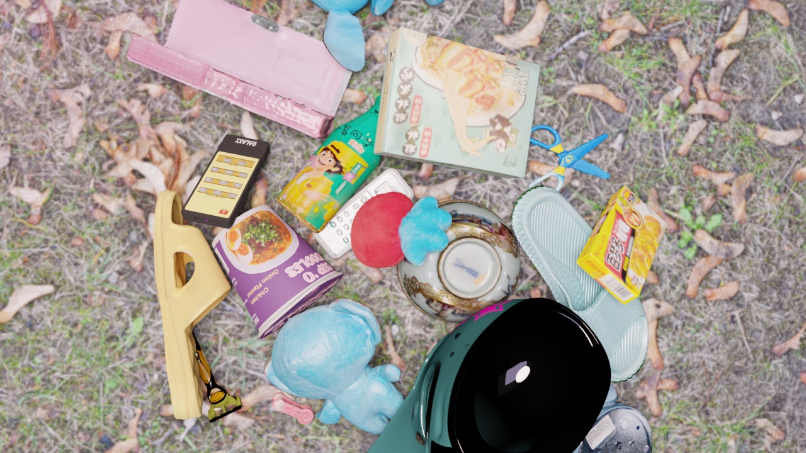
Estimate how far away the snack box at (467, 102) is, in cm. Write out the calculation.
Edge pixels: (381, 89), (533, 116)
True size ≈ 18.5 cm
Apparent size = √((533 − 381)² + (116 − 89)²) = 154 px
Focal length ≈ 580 px
Distance = focal length × true size / apparent size = 580 × 18.5 / 154 = 69.7 cm
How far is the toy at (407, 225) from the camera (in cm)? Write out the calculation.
Edge pixels: (351, 225), (450, 225)
True size ≈ 11.5 cm
Apparent size = 450 − 351 = 99 px
Distance = focal length × true size / apparent size = 580 × 11.5 / 99 = 67.4 cm
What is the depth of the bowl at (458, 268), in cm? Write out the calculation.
Edge pixels: (498, 215), (428, 315)
True size ≈ 14.8 cm
Apparent size = √((498 − 428)² + (315 − 215)²) = 122 px
Distance = focal length × true size / apparent size = 580 × 14.8 / 122 = 70.4 cm
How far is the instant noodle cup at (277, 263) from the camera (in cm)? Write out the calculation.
Edge pixels: (238, 216), (305, 308)
True size ≈ 13.4 cm
Apparent size = √((305 − 238)² + (308 − 216)²) = 114 px
Distance = focal length × true size / apparent size = 580 × 13.4 / 114 = 68.2 cm
